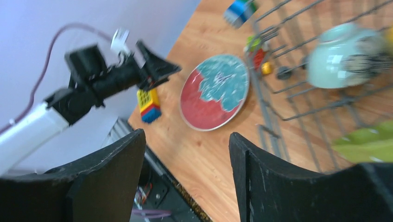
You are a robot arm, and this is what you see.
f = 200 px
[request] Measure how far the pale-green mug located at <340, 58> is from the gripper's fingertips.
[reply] About 0.27 m
